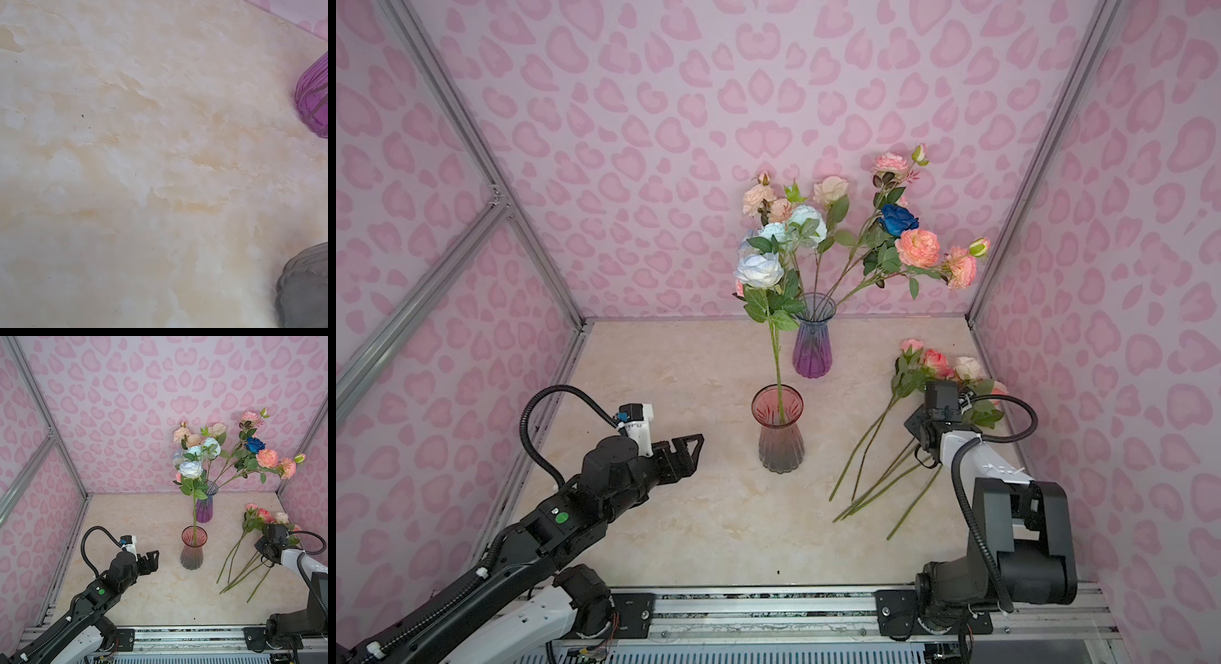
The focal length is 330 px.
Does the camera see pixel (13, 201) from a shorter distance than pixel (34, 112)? yes
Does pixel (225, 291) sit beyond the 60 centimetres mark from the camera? no
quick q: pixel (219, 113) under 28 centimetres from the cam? no
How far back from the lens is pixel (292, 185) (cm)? 36.9
